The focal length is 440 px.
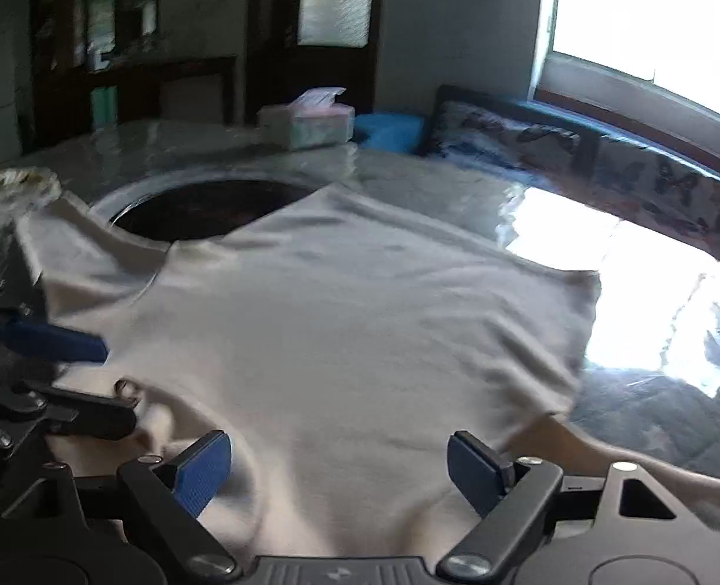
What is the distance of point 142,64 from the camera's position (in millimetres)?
2113

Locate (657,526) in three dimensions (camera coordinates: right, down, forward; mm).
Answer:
(52, 38, 53)

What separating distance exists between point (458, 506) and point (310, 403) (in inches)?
3.27

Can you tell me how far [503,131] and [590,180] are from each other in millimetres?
416

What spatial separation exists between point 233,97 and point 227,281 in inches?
98.21

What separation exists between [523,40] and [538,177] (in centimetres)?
68.6

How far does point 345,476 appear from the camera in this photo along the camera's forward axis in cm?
16.3

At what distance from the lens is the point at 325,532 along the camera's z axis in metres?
0.14

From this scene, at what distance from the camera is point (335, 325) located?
255mm

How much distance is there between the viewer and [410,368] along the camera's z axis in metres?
0.23

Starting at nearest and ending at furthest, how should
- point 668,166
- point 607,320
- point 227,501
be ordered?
point 227,501 < point 607,320 < point 668,166

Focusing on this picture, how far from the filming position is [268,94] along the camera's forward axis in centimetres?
247.6

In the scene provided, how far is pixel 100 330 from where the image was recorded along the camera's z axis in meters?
0.22

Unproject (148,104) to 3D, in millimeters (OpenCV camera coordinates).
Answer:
(-1452, -1358, 2602)

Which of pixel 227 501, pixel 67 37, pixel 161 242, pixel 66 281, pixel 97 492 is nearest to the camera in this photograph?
pixel 97 492

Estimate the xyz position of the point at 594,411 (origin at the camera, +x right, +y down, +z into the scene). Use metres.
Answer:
(0.135, 0.065, 0.217)

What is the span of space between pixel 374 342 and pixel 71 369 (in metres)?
0.17

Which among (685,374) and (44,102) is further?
(44,102)

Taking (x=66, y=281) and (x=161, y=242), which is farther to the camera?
(x=161, y=242)

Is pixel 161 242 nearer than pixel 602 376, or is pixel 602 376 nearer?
pixel 602 376

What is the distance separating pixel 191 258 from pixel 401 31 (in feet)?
6.67

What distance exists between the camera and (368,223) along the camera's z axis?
0.39 meters

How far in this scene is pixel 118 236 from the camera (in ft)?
1.07
